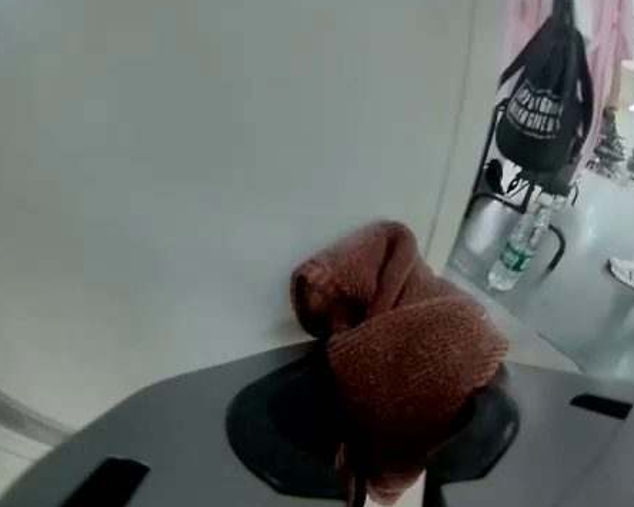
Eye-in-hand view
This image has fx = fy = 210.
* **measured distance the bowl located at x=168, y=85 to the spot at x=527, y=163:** no bowl in this image
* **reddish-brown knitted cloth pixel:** x=393, y=342
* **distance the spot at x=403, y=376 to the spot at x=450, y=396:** 0.02 m
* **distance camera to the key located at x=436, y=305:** not in view
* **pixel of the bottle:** x=519, y=256
